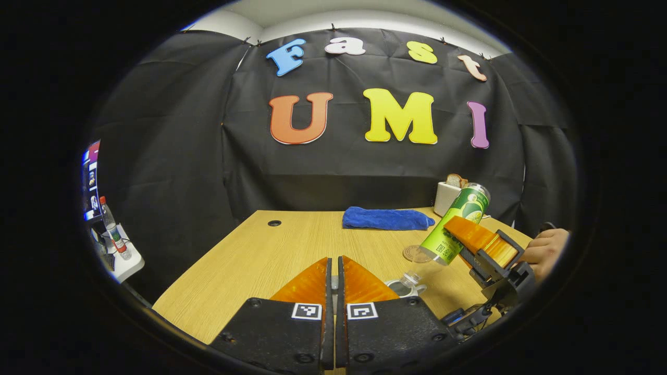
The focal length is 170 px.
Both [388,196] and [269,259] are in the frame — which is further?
[388,196]

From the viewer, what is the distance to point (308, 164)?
71.3 cm

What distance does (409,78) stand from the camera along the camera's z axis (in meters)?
0.584

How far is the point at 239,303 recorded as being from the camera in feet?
0.663

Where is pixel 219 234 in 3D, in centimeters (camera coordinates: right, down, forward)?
(-56.8, 24.5, 66.2)

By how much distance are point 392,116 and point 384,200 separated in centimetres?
43.3

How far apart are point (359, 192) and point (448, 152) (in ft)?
1.608

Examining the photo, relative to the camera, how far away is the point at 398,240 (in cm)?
47.2

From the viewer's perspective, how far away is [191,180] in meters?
0.525

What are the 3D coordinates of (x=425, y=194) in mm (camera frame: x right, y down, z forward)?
(435, 20, 697)

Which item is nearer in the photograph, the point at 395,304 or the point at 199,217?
the point at 395,304

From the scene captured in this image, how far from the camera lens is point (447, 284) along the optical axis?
9.70 inches

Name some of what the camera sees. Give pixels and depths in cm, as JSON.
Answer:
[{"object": "blue cloth", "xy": [386, 219], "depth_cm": 58.2}, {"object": "white holder", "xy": [447, 198], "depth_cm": 57.0}]

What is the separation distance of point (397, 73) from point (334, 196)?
0.779 meters

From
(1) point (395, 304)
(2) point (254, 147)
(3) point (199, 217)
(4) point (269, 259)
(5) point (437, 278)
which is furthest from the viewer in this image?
(2) point (254, 147)

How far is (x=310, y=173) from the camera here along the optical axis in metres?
0.718

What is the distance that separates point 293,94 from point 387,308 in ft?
2.924

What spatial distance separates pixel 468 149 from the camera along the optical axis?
0.605m
